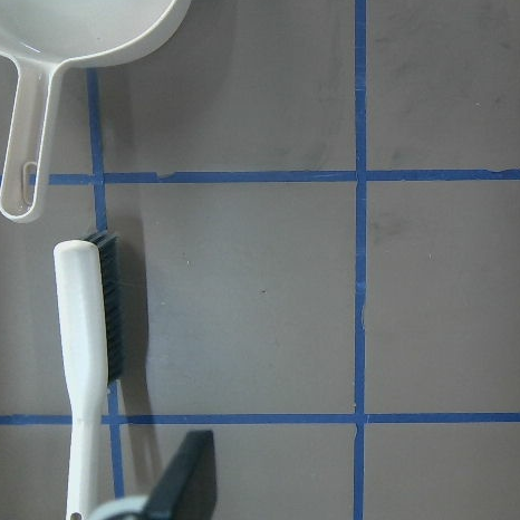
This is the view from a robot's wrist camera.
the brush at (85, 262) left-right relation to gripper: Left
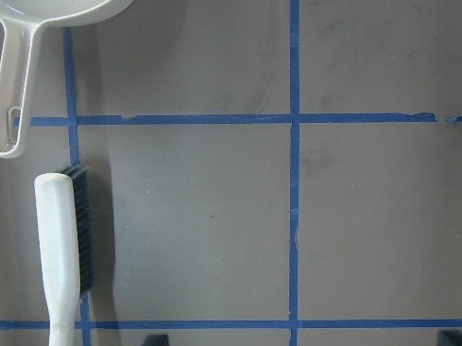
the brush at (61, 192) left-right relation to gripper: Left
